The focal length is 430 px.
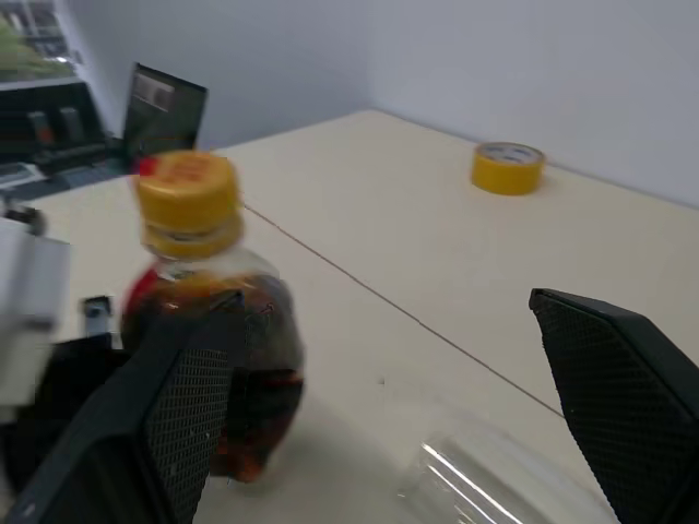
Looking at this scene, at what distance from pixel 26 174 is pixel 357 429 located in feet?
2.946

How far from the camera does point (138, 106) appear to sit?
922 millimetres

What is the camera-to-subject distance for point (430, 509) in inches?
8.46

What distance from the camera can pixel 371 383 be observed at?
28.2cm

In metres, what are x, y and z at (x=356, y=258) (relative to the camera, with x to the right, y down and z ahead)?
(0.011, -0.005, 0.407)

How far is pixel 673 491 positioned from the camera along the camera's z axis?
0.200ft

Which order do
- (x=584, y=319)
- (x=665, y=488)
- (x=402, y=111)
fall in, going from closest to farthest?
(x=665, y=488) → (x=584, y=319) → (x=402, y=111)

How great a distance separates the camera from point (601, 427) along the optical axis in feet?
0.249

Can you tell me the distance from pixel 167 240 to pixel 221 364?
69 millimetres

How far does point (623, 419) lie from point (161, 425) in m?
0.073

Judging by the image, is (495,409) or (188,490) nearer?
(188,490)

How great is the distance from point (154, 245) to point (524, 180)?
466 mm

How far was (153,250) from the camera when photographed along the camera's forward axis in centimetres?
14.4

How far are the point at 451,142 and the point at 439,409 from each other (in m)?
0.516

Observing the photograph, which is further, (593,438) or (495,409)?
(495,409)

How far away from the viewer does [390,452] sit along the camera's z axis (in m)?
0.240

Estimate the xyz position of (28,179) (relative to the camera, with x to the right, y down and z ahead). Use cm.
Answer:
(-61.2, -16.3, 82.5)

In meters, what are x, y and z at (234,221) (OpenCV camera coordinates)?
(-0.038, -0.015, 0.149)

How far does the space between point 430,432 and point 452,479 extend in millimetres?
29

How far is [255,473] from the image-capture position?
208 millimetres

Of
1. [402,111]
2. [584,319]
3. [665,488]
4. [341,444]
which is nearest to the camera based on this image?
[665,488]

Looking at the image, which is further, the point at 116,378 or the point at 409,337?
the point at 409,337

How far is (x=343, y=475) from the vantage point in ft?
0.752
